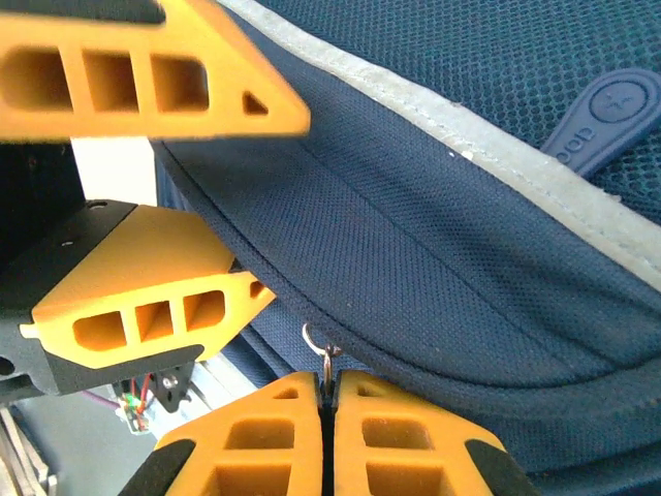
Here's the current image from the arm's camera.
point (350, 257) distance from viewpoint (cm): 10
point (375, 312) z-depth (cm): 9
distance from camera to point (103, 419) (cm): 48
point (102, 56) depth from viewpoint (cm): 7
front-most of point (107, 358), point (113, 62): point (113, 62)
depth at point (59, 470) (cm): 58
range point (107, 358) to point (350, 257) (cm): 6
